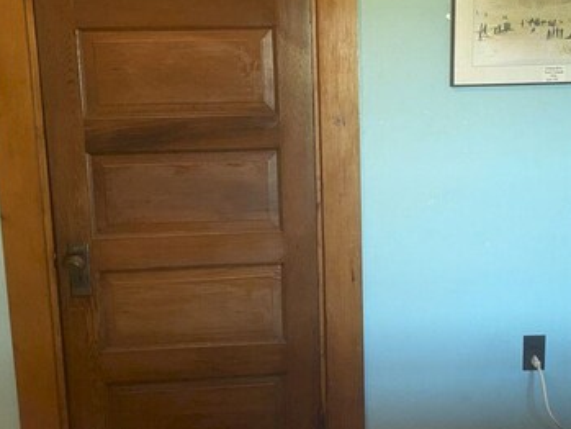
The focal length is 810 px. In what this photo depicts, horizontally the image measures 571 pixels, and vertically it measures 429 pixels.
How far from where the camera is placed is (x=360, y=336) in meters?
2.37

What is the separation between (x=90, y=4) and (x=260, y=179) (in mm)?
648

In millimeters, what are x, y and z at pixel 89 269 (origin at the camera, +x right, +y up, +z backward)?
(-548, -153, -2330)

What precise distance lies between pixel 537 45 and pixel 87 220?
134 centimetres

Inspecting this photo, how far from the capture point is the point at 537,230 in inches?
92.1

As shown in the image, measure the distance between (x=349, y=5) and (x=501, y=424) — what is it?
134 cm

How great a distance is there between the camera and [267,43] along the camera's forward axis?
2231mm

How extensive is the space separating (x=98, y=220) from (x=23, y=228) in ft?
0.65

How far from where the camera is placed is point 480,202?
2.32 m

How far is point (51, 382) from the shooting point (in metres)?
2.38

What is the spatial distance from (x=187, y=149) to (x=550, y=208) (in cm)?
106

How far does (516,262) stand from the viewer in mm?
2358

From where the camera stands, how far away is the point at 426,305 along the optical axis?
2.37m

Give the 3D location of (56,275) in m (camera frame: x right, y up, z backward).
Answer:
(-0.64, -0.17, -2.33)

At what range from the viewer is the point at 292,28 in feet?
7.25

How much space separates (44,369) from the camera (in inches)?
93.2

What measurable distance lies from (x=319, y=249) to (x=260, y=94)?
0.47 metres

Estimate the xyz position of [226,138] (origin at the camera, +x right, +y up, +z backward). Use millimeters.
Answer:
(-161, 211, -2267)
